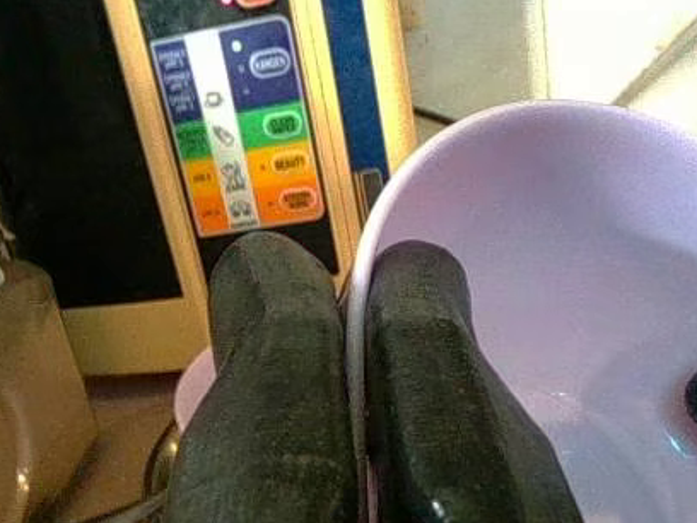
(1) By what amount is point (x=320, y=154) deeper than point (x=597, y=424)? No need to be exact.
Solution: approximately 15 cm
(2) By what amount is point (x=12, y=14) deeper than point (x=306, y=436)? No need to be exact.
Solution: approximately 26 cm
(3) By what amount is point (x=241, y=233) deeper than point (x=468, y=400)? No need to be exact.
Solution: approximately 28 cm
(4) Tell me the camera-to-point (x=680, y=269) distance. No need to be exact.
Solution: approximately 18 cm
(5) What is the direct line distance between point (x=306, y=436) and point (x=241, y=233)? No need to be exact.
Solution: approximately 29 cm
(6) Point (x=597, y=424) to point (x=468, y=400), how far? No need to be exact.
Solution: approximately 13 cm
